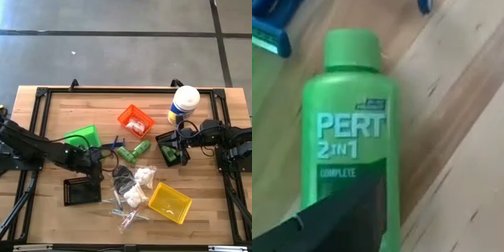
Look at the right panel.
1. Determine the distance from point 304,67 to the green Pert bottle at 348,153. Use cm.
5.1 centimetres
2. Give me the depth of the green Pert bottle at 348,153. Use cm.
14.5 centimetres
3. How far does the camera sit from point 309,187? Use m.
0.148 metres
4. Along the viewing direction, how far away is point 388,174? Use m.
0.148 metres
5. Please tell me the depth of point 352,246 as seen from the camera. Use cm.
8.2 centimetres
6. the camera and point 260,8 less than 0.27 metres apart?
Yes
